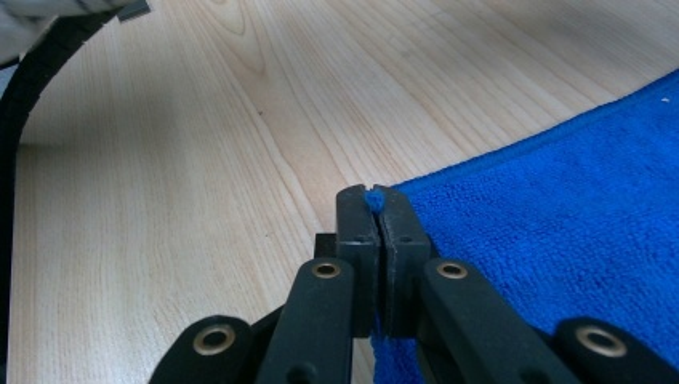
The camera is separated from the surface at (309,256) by 5.1 inches.
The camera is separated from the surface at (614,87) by 6.2 inches.
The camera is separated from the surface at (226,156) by 6.2 inches.
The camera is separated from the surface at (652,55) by 6.5 inches.
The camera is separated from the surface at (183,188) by 5.9 inches.
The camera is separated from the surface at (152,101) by 7.2 inches.
